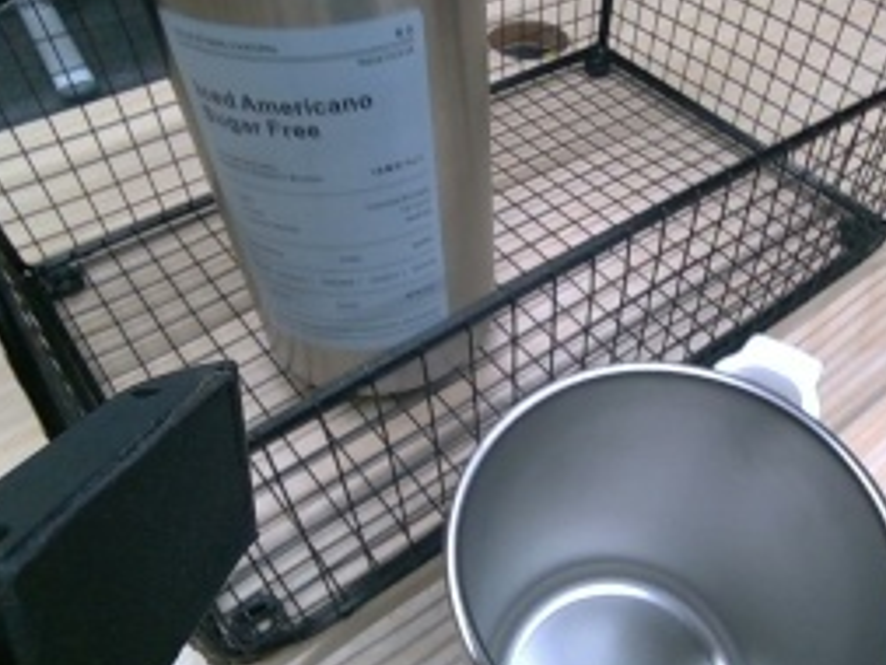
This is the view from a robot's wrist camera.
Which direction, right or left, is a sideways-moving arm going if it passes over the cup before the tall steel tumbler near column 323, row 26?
Left
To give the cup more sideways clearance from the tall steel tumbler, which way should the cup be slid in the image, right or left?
Right
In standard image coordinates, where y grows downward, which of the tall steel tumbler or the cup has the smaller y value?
The tall steel tumbler
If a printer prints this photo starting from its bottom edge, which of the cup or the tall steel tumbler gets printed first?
The cup
